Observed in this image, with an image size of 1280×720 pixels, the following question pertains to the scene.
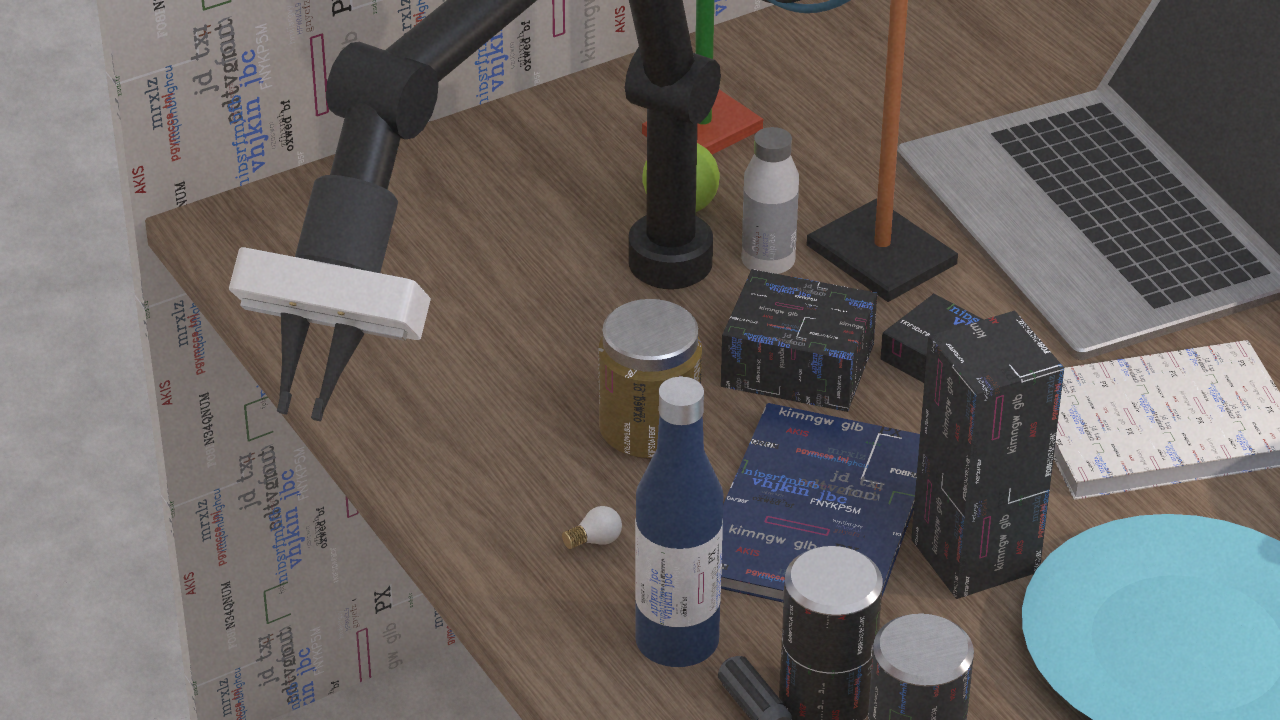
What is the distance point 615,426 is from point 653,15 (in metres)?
0.311

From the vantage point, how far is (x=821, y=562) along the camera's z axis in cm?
207.2

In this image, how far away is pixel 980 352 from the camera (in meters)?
2.126

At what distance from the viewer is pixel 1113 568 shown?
7.322 ft

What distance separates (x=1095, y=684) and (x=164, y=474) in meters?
0.967

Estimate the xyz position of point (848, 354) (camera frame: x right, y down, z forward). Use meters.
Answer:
(0.160, -0.004, 2.347)

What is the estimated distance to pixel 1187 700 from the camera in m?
2.138

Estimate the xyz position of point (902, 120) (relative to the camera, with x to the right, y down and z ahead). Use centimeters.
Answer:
(22.9, -20.9, 267.6)

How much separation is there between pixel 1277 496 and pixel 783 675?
443 mm

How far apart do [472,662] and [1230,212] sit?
93.7 centimetres

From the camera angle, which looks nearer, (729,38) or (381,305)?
(381,305)

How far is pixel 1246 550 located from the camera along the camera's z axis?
7.350ft

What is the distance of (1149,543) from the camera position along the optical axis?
2.248 m

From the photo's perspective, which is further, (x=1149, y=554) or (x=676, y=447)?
(x=1149, y=554)

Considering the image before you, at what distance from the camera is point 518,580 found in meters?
2.233

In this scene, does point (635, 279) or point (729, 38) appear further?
point (729, 38)

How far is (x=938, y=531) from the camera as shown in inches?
87.23

